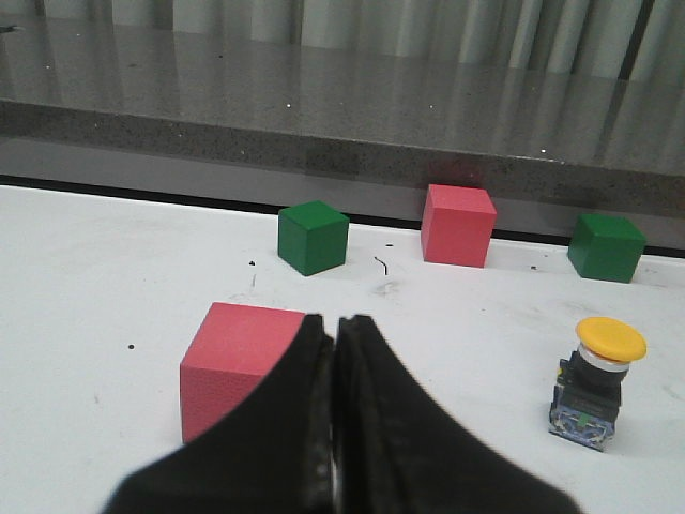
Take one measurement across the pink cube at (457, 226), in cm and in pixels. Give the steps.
True span ≈ 7.9 cm
Edges: (454, 264), (462, 187)
Apparent span = sqrt((462 - 454)^2 + (264 - 187)^2) = 77 px
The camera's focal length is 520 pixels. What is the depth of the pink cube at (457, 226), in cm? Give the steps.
Depth = focal length * true span / apparent span = 520 * 7.9 / 77 = 53.4 cm
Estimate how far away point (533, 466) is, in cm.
31.1
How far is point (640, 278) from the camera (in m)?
0.528
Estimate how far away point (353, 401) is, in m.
0.095
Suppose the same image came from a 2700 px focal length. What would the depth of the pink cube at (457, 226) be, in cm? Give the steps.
Depth = focal length * true span / apparent span = 2700 * 7.9 / 77 = 277.0 cm
